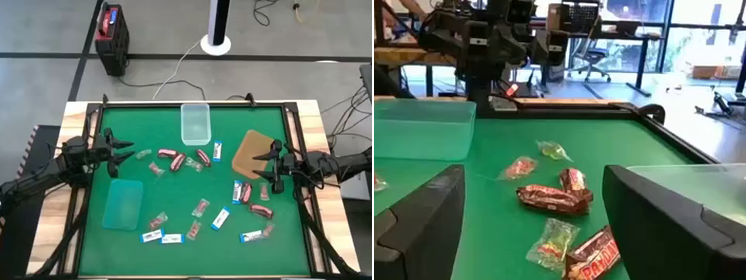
<question>Along the viewing direction, how far away is the surface at 439,29? Use a full sentence.</question>
<answer>The camera sees the surface at 439,29 at a depth of 0.80 m.</answer>
<question>Could you estimate how far the surface at 604,112 is from the camera? Use a full sentence.</question>
<answer>The surface at 604,112 is at a depth of 0.81 m.</answer>
<question>Find out if the surface at 604,88 is farther than 2 m from the camera</question>
<answer>Yes.</answer>
<question>Please tell me the depth of the surface at 698,20 as seen from the camera. Use a full sentence.</question>
<answer>Seen from the camera, the surface at 698,20 lies at a depth of 4.38 m.</answer>
<question>Need to know if the surface at 637,71 is further from the camera than the surface at 732,148.</question>
<answer>Yes.</answer>
<question>Say how far the surface at 439,29 is from the surface at 637,71. Use a full sentence.</question>
<answer>The estimated distance from the surface at 637,71 to the surface at 439,29 is 3.95 m.</answer>
<question>The surface at 710,255 is how far from the camera? Use a full sentence.</question>
<answer>The surface at 710,255 is at a depth of 0.07 m.</answer>
